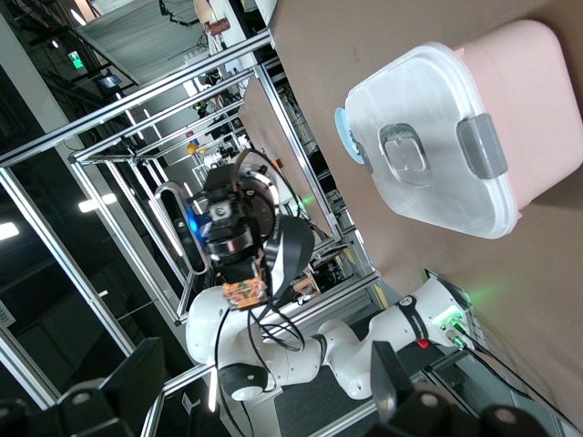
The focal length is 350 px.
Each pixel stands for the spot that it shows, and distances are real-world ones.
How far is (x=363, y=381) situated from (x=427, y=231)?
0.412m

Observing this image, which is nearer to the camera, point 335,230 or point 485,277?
point 485,277

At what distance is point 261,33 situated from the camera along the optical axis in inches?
56.17

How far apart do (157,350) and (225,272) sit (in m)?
0.343

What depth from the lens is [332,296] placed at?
169.1 centimetres

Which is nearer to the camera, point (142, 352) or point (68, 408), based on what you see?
point (68, 408)

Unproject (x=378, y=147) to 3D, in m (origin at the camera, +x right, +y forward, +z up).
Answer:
(0.139, 0.577, 0.120)

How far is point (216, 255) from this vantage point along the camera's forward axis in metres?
0.448

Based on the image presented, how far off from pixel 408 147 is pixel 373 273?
1.302 meters

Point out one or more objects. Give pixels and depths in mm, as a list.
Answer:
- switch (244, 291): 499 mm
- white box (437, 146): 417 mm

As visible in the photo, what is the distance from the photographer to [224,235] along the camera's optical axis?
1.451ft

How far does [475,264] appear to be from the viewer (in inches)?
30.78

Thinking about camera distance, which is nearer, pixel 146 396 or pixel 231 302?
pixel 146 396

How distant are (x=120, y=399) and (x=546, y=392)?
952 mm

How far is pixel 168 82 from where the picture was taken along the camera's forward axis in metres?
1.466

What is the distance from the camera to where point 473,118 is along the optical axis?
1.127ft

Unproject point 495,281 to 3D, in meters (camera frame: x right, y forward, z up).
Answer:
(0.426, 0.739, -0.131)

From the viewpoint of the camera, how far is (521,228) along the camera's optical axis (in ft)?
1.914
